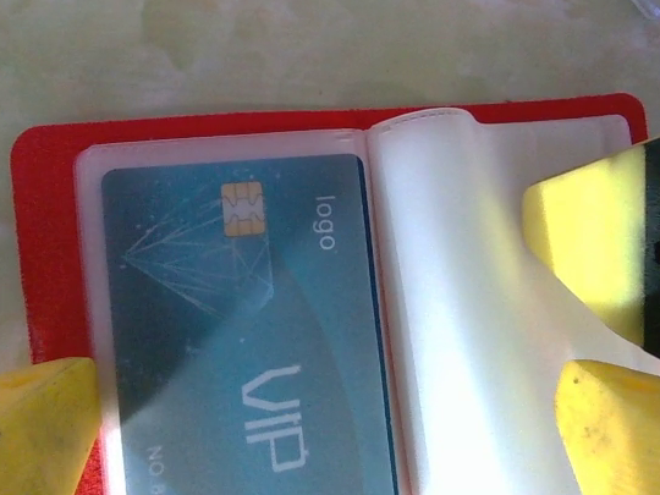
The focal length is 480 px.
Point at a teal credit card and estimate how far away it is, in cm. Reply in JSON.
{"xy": [249, 367], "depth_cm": 9.6}
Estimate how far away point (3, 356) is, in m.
0.095
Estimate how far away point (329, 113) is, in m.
0.114
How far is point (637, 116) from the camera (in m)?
0.136
